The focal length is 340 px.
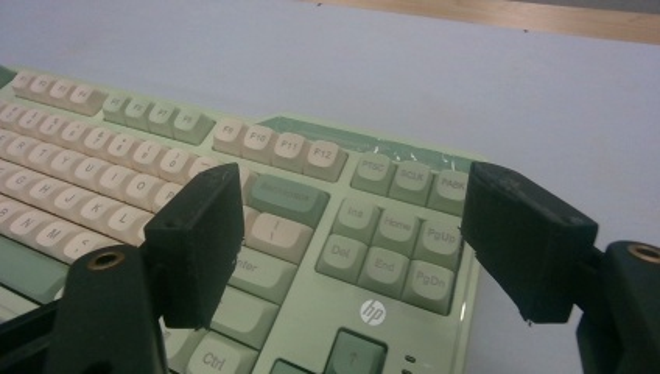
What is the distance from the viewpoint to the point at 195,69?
0.973 ft

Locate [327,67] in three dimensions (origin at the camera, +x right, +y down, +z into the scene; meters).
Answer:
(-0.002, -0.100, 0.284)

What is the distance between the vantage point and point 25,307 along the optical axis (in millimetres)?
147

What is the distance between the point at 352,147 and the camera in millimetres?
181

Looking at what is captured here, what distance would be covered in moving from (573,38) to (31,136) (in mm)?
414

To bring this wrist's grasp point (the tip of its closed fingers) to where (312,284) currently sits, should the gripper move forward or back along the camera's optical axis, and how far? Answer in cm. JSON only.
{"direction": "forward", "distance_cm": 3.1}

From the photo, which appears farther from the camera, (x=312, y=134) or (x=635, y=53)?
(x=635, y=53)

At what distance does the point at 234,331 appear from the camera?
0.13 metres

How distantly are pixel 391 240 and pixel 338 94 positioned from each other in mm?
152

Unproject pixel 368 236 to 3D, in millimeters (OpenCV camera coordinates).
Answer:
(17, 22, 149)

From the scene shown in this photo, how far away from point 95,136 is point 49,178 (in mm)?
33

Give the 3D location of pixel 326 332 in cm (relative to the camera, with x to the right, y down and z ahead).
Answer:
(-0.1, 5.7, 13.2)

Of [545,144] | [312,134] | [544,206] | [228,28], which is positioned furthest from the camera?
[228,28]

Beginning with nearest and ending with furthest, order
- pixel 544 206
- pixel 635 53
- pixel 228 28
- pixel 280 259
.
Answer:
1. pixel 544 206
2. pixel 280 259
3. pixel 635 53
4. pixel 228 28

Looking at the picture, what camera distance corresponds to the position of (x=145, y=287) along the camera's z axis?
6.0 cm

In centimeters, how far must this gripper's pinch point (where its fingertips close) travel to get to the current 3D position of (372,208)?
4.1

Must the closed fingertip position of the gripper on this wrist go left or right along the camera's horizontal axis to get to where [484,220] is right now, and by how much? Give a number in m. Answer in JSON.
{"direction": "right", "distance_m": 0.033}

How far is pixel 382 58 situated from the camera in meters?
0.29

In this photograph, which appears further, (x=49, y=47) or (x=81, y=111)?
(x=49, y=47)

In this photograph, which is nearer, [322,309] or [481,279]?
[322,309]

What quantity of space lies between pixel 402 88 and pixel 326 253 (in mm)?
167

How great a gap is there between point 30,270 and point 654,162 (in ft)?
1.12

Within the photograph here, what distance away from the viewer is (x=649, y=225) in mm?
178

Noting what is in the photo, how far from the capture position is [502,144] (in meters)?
0.22

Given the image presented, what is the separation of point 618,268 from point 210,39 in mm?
350

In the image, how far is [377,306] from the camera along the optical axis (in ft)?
0.45

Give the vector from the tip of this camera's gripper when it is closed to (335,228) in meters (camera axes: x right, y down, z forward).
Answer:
(-0.006, 0.012, 0.041)
